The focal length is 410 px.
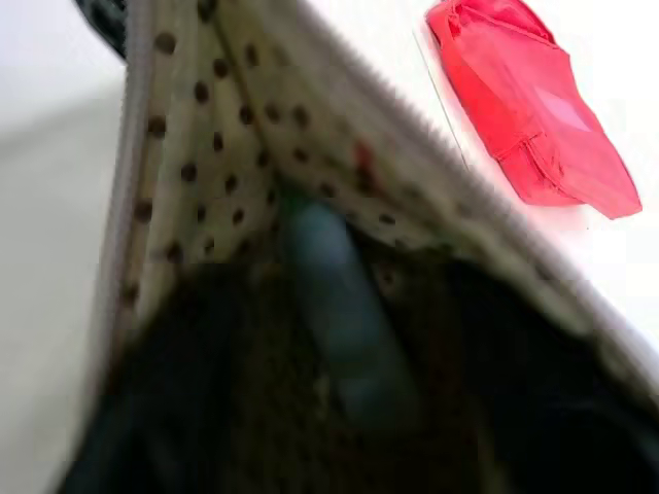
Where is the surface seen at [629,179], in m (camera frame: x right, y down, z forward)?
(0.278, -0.061, 0.365)

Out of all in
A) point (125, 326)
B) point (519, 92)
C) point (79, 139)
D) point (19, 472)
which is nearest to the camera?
point (125, 326)

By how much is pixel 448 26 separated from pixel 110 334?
1.247 ft

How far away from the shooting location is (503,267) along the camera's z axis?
7.3cm

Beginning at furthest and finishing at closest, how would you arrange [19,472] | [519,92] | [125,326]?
[519,92] > [19,472] > [125,326]

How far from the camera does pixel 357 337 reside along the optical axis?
0.12m

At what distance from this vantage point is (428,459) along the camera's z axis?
0.364ft

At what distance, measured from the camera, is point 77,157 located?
163mm

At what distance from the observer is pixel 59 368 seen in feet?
0.45

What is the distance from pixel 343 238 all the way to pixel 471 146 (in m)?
0.24

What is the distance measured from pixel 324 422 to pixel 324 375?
1.5 centimetres

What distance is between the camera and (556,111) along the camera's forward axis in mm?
353

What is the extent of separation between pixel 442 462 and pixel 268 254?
0.08 meters

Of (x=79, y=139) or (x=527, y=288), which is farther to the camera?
(x=79, y=139)

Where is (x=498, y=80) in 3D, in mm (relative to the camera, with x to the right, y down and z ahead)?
(143, -136, 329)

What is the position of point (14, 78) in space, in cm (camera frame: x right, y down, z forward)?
(-12.4, -6.8, 16.1)

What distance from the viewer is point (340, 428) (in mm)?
123

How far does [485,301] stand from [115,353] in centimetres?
6.5

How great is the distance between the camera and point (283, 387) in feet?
0.41

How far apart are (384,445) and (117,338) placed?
8.6 cm

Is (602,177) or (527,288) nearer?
(527,288)

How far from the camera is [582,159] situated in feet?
1.08

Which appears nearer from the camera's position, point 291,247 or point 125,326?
point 125,326
